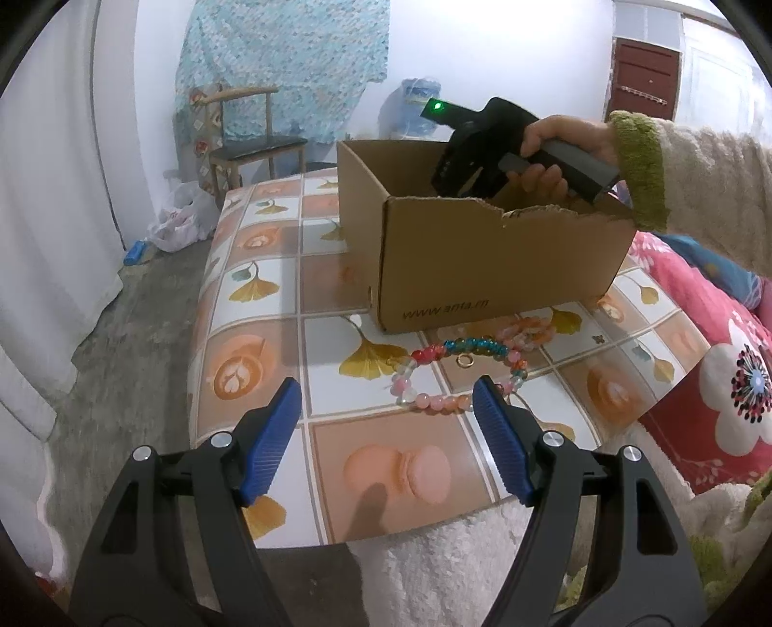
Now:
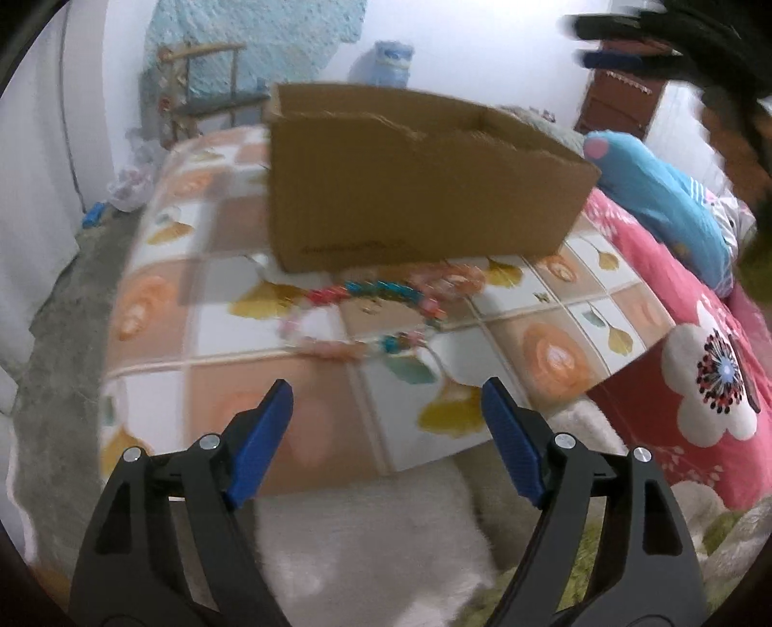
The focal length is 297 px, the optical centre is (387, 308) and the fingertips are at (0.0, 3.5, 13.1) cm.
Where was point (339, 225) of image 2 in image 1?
[437, 292]
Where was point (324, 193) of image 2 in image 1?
[427, 266]
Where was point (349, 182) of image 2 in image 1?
[449, 255]
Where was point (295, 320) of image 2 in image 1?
[403, 378]
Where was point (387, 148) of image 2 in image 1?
[482, 226]
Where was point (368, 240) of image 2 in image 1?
[459, 302]
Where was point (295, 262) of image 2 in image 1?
[396, 325]
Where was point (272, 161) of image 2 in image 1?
[382, 234]
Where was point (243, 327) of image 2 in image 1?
[355, 386]
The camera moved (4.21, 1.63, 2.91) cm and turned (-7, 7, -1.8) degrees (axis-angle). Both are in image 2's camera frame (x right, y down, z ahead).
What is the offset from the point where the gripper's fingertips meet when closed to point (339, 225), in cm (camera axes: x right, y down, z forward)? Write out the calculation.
Same point in image 1: (437, 292)
Lens distortion: small
With the camera's turn undone = (437, 292) rotated by (7, -7, 1.8) degrees = (402, 257)
Shift in x = 402 - 339 = 63 px
Pixels from centre = 402 - 387 = 15 px
Depth = (focal length * move right - pixels from centre * move ahead) / shift = (297 * 4.21 - 15 * 2.91) / 63 = (1250.37 - 43.65) / 63 = 1206.72 / 63 = 19.2 cm
Right of the camera ≈ -3.2 cm
Down from the camera ≈ -5.5 cm
From the fingertips = (right, down, depth) - fingertips = (-3.2, -5.5, 19.2) - (0.0, 3.5, 13.1) = (-3.2, -9.0, 6.1) cm
Between the fingers? no
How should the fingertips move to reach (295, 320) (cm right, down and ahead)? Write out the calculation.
Same point in image 1: (403, 378)
Lens distortion: small
With the camera's turn undone = (403, 378) rotated by (7, -7, 1.8) degrees = (365, 341)
Shift in x = 365 - 295 = 70 px
Pixels from centre = 365 - 387 = -22 px
Depth = (focal length * move right - pixels from centre * move ahead) / shift = (297 * 4.21 - (-22) * 2.91) / 70 = (1250.37 - (-64.02)) / 70 = 1314.39 / 70 = 18.8 cm
Right of the camera ≈ -6.0 cm
Down from the camera ≈ 0.8 cm
From the fingertips = (right, down, depth) - fingertips = (-6.0, 0.8, 18.8) - (0.0, 3.5, 13.1) = (-6.0, -2.7, 5.7) cm
Between the fingers? no
